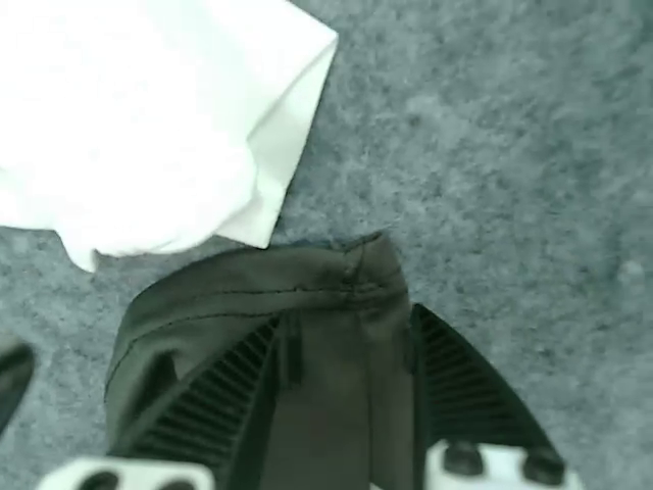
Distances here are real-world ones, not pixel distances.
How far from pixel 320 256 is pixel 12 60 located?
0.08 metres

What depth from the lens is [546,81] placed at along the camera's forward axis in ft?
0.37

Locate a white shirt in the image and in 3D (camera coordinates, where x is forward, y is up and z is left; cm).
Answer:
[134,111], at (9.1, 2.6, 3.8)

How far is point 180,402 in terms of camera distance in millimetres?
91

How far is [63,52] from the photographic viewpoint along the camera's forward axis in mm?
89

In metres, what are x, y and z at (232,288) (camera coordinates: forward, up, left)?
(0.126, -0.012, 0.026)

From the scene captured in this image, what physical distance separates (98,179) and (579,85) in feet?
0.37

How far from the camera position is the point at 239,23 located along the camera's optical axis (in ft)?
0.32

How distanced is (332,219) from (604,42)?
78 millimetres

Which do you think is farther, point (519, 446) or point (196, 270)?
point (196, 270)

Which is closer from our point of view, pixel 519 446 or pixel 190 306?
pixel 519 446

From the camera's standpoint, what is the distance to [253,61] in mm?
101

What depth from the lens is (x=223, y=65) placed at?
9.7 cm

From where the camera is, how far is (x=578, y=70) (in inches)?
4.38

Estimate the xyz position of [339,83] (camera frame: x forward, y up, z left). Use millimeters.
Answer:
(111, 39, -3)

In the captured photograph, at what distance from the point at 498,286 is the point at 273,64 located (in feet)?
0.29

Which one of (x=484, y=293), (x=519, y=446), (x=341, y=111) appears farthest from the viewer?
(x=484, y=293)

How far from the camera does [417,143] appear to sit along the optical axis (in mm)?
119
